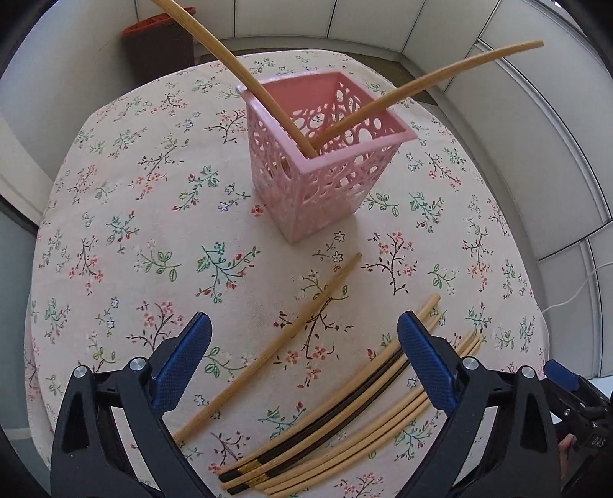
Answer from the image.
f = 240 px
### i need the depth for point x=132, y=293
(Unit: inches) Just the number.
6.0

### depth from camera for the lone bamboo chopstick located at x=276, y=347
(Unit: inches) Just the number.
6.1

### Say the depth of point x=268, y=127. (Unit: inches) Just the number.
3.9

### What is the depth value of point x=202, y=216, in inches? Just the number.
7.2

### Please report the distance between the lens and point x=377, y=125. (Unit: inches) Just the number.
5.1

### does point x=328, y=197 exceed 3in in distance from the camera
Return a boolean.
true

